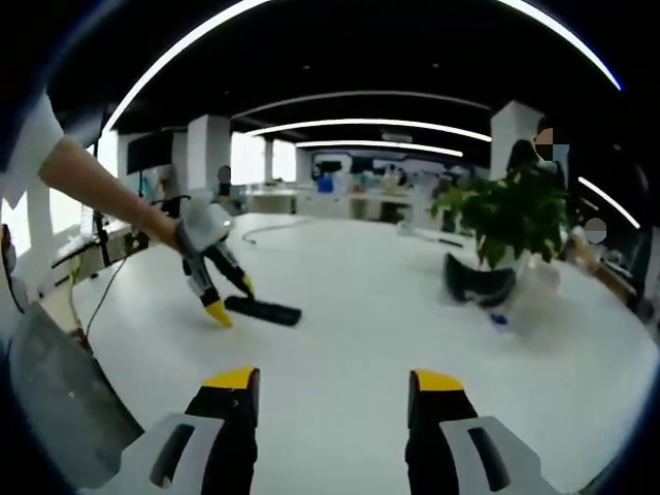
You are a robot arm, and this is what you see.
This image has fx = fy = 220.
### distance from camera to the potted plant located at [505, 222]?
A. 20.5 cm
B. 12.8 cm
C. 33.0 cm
C.

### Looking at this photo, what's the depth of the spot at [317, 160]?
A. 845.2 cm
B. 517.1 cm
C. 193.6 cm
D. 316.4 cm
B.

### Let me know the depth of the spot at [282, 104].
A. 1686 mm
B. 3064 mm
B.

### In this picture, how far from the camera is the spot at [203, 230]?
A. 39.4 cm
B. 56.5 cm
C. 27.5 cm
C.

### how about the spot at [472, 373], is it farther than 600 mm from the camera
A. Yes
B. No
B.

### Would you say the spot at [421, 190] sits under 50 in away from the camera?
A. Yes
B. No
B.

